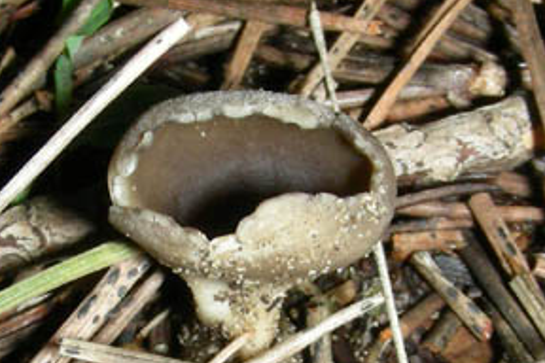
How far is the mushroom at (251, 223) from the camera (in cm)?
19.7
